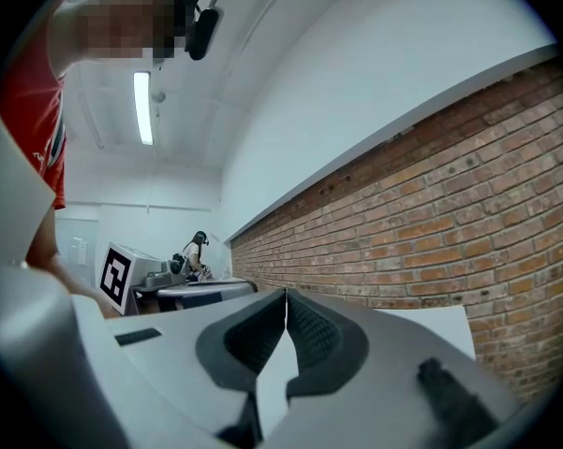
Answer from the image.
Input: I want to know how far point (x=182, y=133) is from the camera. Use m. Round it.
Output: 2.0 meters.
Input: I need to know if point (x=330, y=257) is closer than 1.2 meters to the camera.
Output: Yes.
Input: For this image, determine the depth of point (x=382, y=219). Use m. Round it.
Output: 0.6 meters.
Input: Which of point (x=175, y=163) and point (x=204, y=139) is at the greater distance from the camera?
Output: Point (x=175, y=163).
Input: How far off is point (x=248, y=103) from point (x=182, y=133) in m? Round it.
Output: 1.4 meters.
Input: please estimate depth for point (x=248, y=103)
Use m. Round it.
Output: 1.8 meters.
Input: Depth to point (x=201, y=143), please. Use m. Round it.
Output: 2.4 meters.
